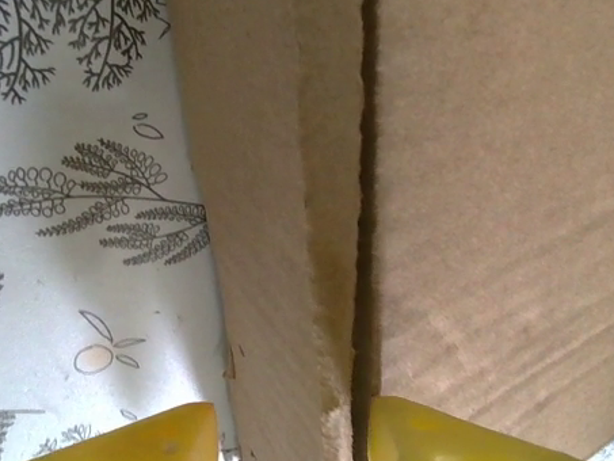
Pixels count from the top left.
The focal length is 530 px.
<question>Tell me how far into the scene the surface at (206, 46) sits, measured from the camera.</question>
<answer>roughly 3 inches</answer>
<question>I'd like to know the distance between the surface at (80, 10) and the surface at (206, 46).</question>
<answer>roughly 1 inch</answer>
<question>What is the depth value of the surface at (80, 10)?</question>
<answer>roughly 3 inches</answer>
<question>Where along the depth axis is the surface at (16, 101), counting from the camera?</question>
<answer>roughly 3 inches</answer>
<question>What is the distance between the camera and the surface at (149, 186)?</question>
<answer>roughly 4 inches</answer>
